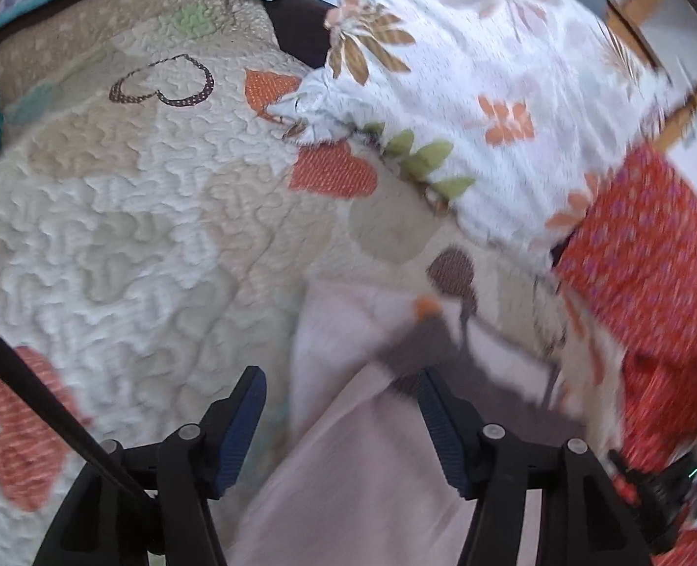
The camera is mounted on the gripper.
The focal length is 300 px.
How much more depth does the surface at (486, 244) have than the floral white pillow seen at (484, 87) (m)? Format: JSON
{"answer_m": 0.089}
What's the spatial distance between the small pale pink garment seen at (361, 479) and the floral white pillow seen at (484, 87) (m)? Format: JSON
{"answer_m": 0.377}
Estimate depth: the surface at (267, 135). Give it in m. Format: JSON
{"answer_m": 0.247}
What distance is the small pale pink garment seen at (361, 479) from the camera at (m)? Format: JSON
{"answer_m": 0.161}
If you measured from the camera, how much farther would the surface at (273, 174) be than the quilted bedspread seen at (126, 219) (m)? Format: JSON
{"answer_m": 0.078}
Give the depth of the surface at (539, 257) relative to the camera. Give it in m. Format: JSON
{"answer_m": 0.379}
